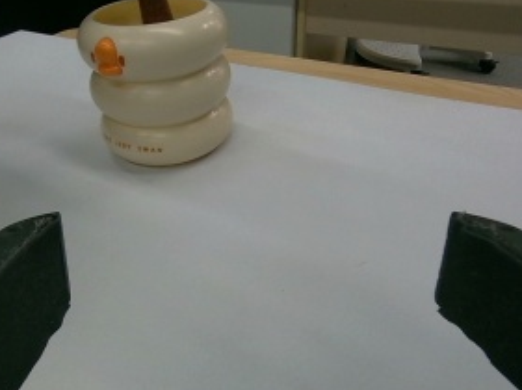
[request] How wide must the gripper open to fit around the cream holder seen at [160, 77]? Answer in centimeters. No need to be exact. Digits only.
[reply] 9
